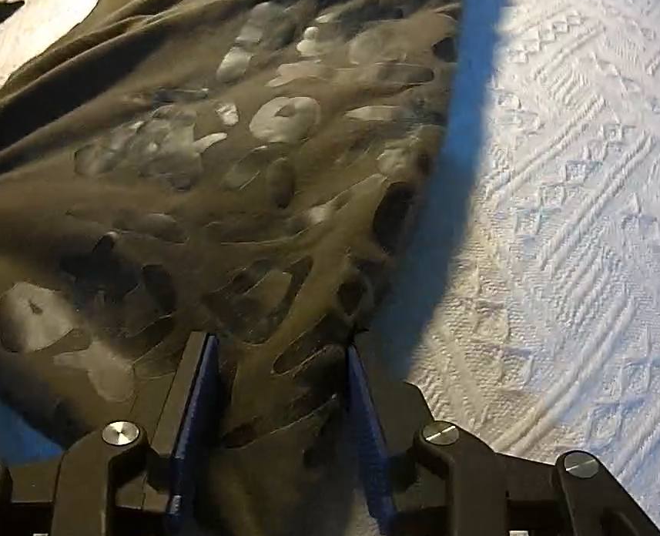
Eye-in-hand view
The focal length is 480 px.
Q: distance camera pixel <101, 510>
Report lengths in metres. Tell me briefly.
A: The camera sees pixel <101, 510> at a depth of 0.057 metres.
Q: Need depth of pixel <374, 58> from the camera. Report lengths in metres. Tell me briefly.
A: Pixel <374, 58> appears at a camera distance of 0.178 metres.
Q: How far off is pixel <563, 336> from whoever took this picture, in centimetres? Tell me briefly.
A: From where the picture was taken, pixel <563, 336> is about 12.8 centimetres away.
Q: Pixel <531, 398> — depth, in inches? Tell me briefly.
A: The range from the camera to pixel <531, 398> is 4.7 inches.
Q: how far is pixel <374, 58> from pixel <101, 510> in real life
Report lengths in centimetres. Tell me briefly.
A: Measured in 3D, the distance from pixel <101, 510> to pixel <374, 58> is 17.9 centimetres.
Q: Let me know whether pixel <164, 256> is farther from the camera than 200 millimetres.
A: Nope
